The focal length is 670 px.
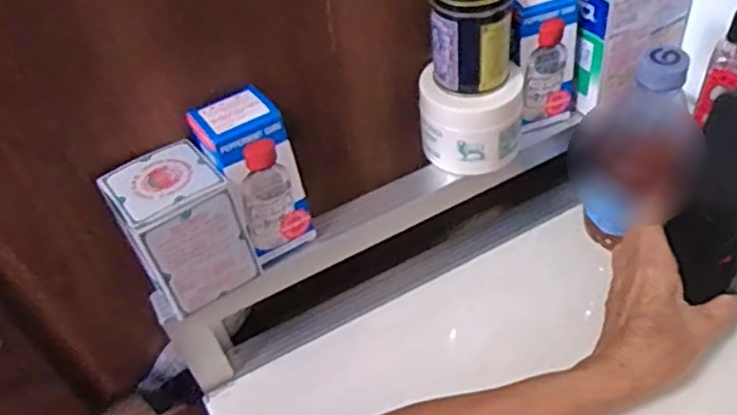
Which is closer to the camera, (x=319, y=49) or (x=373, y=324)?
(x=319, y=49)

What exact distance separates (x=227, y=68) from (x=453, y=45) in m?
0.136

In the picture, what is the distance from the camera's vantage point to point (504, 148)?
1.496 feet

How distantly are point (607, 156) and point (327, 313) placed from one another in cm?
23.9

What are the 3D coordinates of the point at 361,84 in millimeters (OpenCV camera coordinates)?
(-4, -81, 456)

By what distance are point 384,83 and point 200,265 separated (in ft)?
0.574

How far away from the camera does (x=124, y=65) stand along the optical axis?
0.371 metres

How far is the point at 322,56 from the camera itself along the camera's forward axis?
0.432m

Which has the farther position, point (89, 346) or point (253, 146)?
point (89, 346)

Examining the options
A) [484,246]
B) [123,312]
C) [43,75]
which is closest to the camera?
[43,75]

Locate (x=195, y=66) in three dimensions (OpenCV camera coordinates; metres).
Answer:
(-0.097, -0.078, 0.390)

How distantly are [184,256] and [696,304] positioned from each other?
12.31 inches

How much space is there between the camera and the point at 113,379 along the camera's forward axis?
1.675 ft

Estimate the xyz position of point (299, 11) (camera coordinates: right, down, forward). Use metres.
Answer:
(-0.040, -0.114, 0.403)

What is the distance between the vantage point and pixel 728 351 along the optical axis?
1.475 feet

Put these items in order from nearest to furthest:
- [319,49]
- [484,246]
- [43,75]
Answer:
1. [43,75]
2. [319,49]
3. [484,246]

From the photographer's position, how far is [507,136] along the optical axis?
1.486 feet

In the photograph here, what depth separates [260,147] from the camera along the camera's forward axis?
38.4cm

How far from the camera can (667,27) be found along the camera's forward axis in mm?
466

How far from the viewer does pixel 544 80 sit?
1.540 ft

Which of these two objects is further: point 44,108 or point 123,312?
point 123,312

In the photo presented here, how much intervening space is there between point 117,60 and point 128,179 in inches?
2.52

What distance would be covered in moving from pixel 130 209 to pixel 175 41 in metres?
0.094
